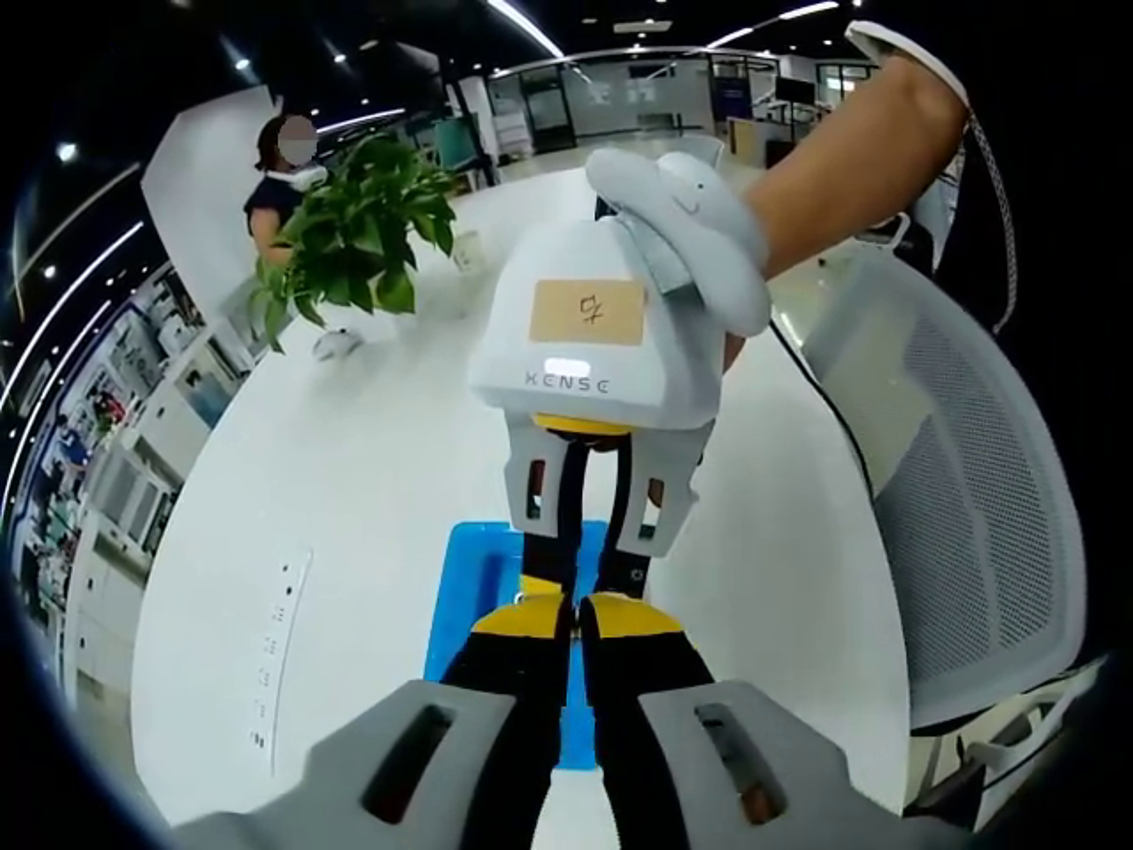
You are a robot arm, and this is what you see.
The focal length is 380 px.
Of the tan sticker and the blue container, which lies nearer to the camera? Answer: The tan sticker.
So how long's the tan sticker? Answer: 0.024 m.
